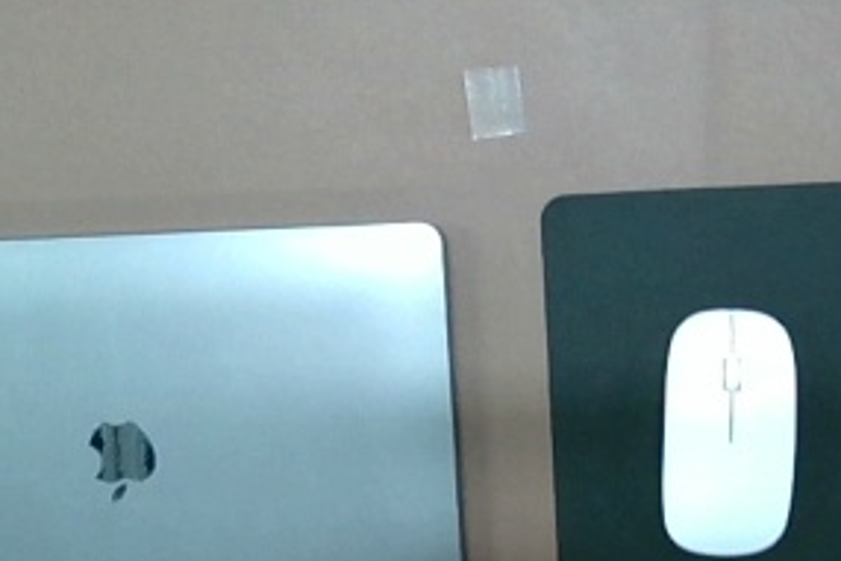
<question>If the mouse were turned to face toward the silver laptop, which way would it face in the image, right or left?</question>
<answer>Left.</answer>
<question>Which way would a fan aimed from the mouse at the silver laptop push the air, right or left as seen by the camera?</question>
<answer>Left.</answer>
<question>For the sentence 'the silver laptop is ___ than the mouse', which word would give a wrong statement, bigger or smaller?</question>
<answer>Smaller.</answer>
